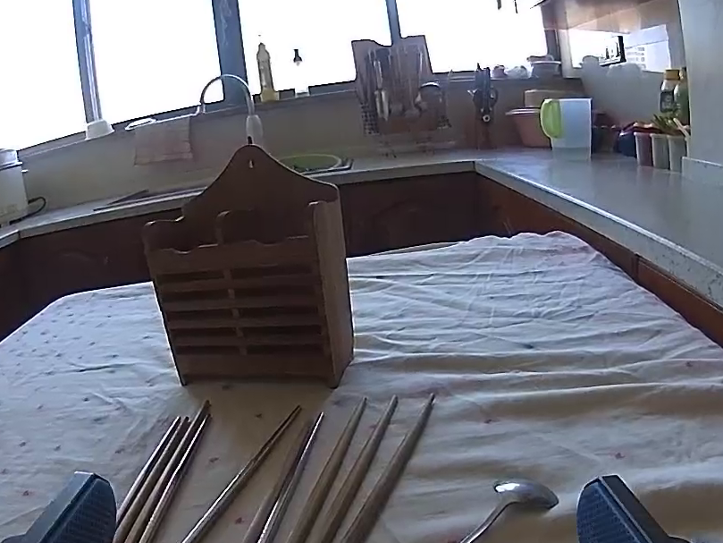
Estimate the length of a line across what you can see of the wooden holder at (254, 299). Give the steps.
Physical size: about 19.1 cm
Edges: (235, 153), (256, 381)
Size in the image = sqrt((256 - 235)^2 + (381 - 153)^2) = 229 px
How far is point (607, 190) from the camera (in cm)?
79.7
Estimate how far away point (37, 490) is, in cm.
31.5
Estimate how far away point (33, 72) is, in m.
2.045
